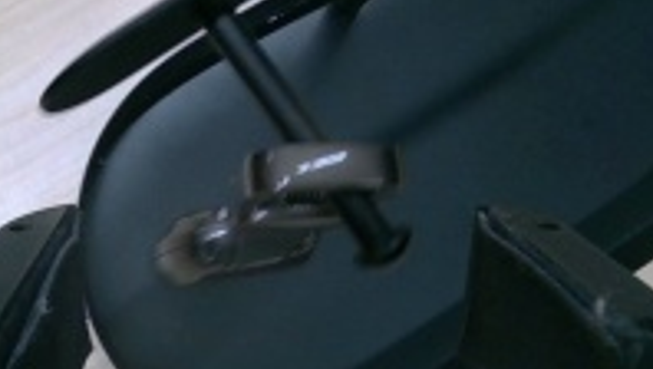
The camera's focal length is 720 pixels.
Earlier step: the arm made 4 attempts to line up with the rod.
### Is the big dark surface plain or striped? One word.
Plain

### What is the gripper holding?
The gripper isn't holding anything.

### Along the viewing direction, how far away is the black tray located at (502,31)? [millimeters] Number only.
307

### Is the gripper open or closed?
The gripper is open, with its jaws wide apart.

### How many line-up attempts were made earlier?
4 attempts

